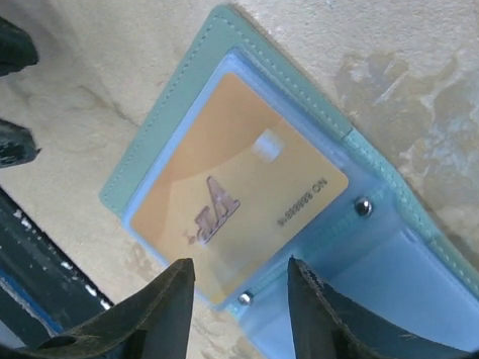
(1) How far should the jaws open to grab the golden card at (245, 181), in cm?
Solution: The golden card at (245, 181): about 5 cm.
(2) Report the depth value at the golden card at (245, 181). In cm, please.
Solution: 14 cm.
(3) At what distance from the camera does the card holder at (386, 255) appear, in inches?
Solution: That's 5 in.
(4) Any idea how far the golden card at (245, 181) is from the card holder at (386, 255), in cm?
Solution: My estimate is 5 cm.
